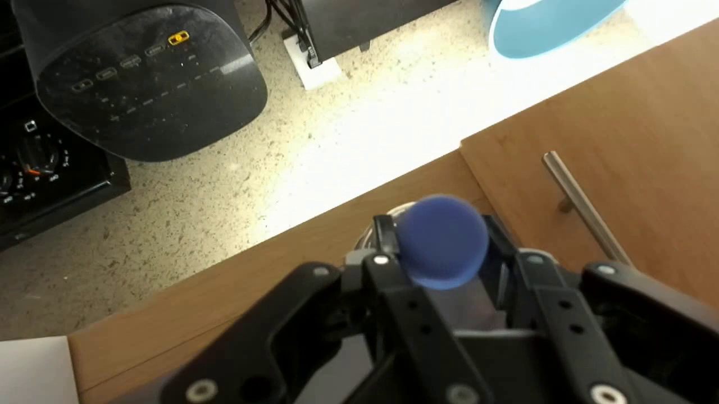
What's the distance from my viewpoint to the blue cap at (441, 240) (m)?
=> 0.147 m
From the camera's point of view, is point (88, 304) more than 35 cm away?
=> yes
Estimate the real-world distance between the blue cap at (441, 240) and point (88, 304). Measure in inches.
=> 28.4 in
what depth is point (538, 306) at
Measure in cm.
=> 9.6 cm
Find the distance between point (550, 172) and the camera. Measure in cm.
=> 30.6 cm
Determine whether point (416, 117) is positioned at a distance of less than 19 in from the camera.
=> no
